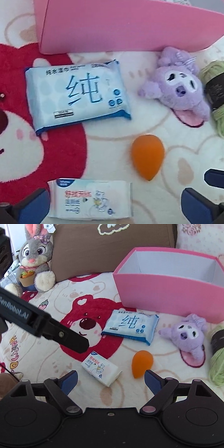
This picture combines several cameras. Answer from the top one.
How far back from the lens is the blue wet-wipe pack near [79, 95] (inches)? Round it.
approximately 11 inches
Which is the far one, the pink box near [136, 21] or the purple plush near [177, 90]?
the purple plush
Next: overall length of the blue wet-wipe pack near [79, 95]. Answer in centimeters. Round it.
approximately 12 centimeters
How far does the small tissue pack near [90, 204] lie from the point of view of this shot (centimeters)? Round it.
approximately 24 centimeters
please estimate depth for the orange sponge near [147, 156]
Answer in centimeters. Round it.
approximately 27 centimeters
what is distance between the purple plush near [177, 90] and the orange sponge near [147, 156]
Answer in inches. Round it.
approximately 4 inches
